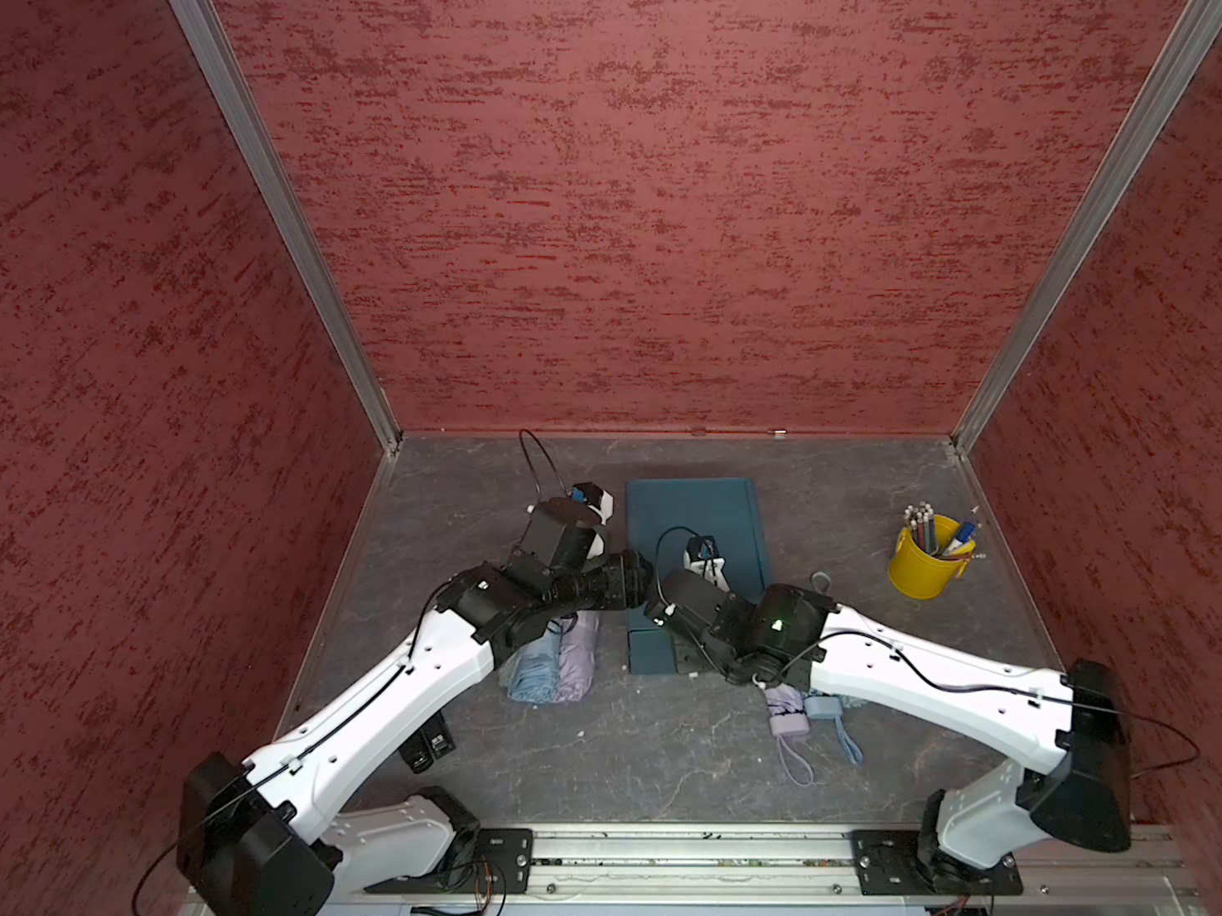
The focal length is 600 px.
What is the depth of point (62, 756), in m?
0.576
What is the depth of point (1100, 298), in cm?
90.3
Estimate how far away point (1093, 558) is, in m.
0.913
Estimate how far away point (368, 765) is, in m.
0.446
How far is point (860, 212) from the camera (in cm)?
90.6
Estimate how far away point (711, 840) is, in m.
0.783
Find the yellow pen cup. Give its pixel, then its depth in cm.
(914, 571), 94.9 cm
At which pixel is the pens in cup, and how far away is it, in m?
(920, 517), 0.894 m
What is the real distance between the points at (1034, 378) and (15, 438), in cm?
135.2
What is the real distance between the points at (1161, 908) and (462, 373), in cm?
130.2
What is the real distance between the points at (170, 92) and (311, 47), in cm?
17.0
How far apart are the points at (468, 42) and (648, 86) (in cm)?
22.6
